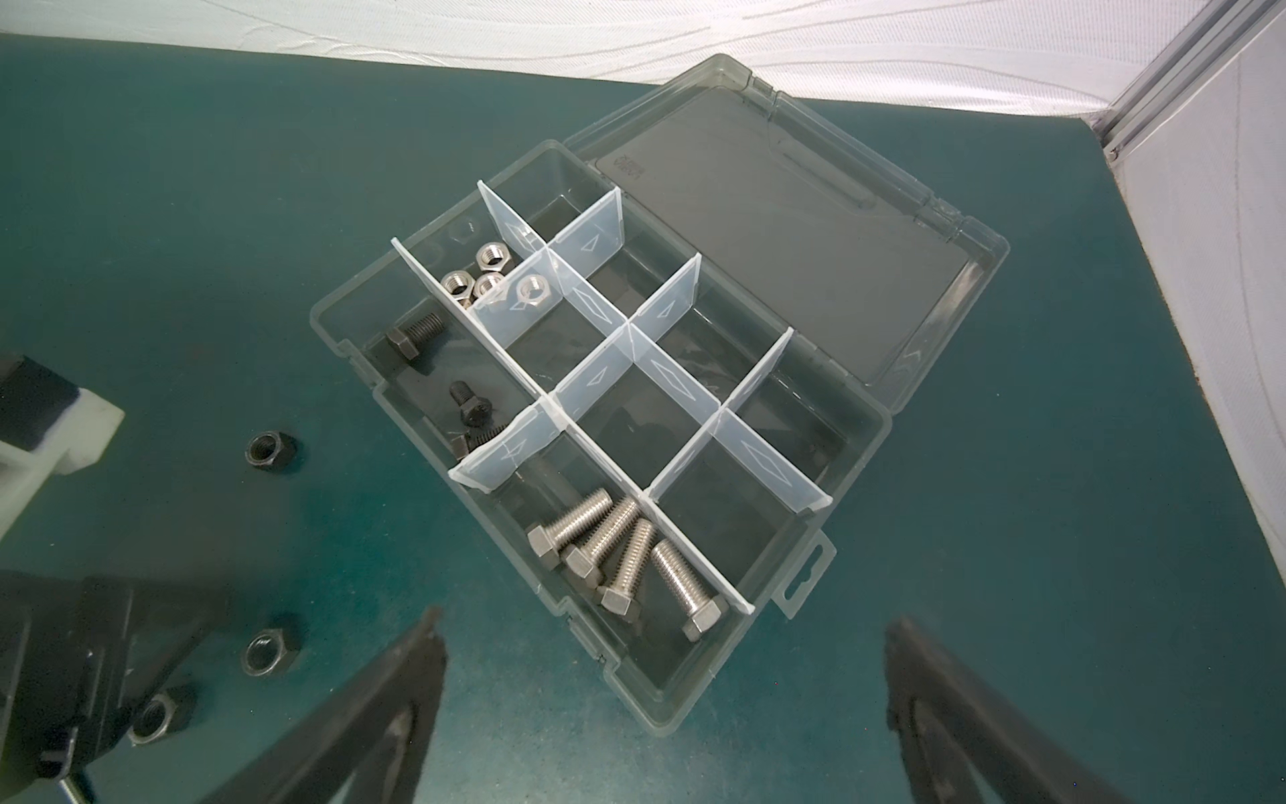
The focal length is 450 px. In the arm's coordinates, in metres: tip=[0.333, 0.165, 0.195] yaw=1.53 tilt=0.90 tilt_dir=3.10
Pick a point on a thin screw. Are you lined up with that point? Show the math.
Thin screw: at (618, 595)
Where the gripper would land if it went straight down: (654, 625)
Error right in the picture ≈ -0.020 m
Error up in the picture ≈ 0.014 m
Picture right, in the arm's axes = (cos(yaw), sin(yaw)) = (cos(1.53), sin(1.53)) = (0.041, 0.999)
Picture up, in the arm's axes = (-sin(yaw), cos(yaw)) = (-0.999, 0.041)
Move = error right × picture right + error up × picture up = -0.020 × (0.041, 0.999) + 0.014 × (-0.999, 0.041) = (-0.015, -0.019) m
Target = tip + move = (0.333, 0.165) + (-0.015, -0.019) = (0.318, 0.146) m
Distance to move = √((-0.015)² + (-0.019)²) = 0.024 m
Lined up (within 0.02 m)? 0.024 ≥ 0.02, so no
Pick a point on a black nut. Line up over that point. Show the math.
Black nut: at (270, 450)
Where the gripper would land if it went straight down: (654, 625)
Error right in the picture ≈ -0.248 m
Error up in the picture ≈ 0.096 m
Picture right, in the arm's axes = (cos(yaw), sin(yaw)) = (cos(1.53), sin(1.53)) = (0.041, 0.999)
Picture up, in the arm's axes = (-sin(yaw), cos(yaw)) = (-0.999, 0.041)
Move = error right × picture right + error up × picture up = -0.248 × (0.041, 0.999) + 0.096 × (-0.999, 0.041) = (-0.106, -0.244) m
Target = tip + move = (0.333, 0.165) + (-0.106, -0.244) = (0.227, -0.079) m
Distance to move = √((-0.106)² + (-0.244)²) = 0.266 m
Lined up before moving (within 0.02 m)? 0.266 ≥ 0.02, so no
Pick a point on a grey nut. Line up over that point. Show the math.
Grey nut: at (270, 651)
Where the gripper would land if it went straight down: (654, 625)
Error right in the picture ≈ -0.213 m
Error up in the picture ≈ -0.011 m
Picture right, in the arm's axes = (cos(yaw), sin(yaw)) = (cos(1.53), sin(1.53)) = (0.041, 0.999)
Picture up, in the arm's axes = (-sin(yaw), cos(yaw)) = (-0.999, 0.041)
Move = error right × picture right + error up × picture up = -0.213 × (0.041, 0.999) + (-0.011) × (-0.999, 0.041) = (0.002, -0.213) m
Target = tip + move = (0.333, 0.165) + (0.002, -0.213) = (0.335, -0.048) m
Distance to move = √(0.002² + (-0.213)²) = 0.213 m
Lined up before moving (within 0.02 m)? 0.213 ≥ 0.02, so no
